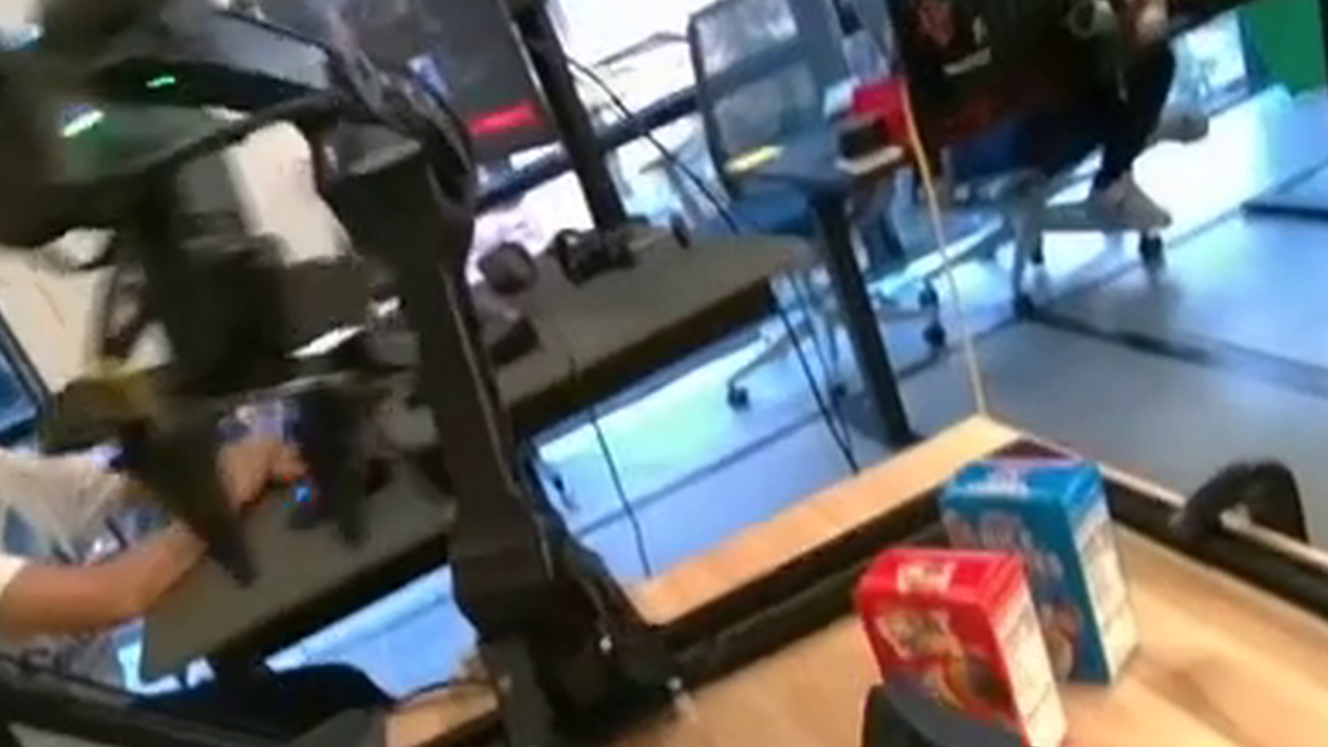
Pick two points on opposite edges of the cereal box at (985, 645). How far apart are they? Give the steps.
Real size ≈ 7.8 cm
Edge pixels: (886, 674), (1040, 630)
Size in pixels = sqrt((1040 - 886)^2 + (674 - 630)^2) = 160 px
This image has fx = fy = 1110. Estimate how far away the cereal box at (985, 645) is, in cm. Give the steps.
Distance = focal length * real size / size in pixels = 1110 * 7.8 / 160 = 54.1 cm
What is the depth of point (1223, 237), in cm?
330.1
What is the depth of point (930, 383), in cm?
323.1
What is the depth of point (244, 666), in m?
1.082
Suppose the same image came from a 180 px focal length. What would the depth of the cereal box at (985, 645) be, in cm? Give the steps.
Distance = focal length * real size / size in pixels = 180 * 7.8 / 160 = 8.8 cm
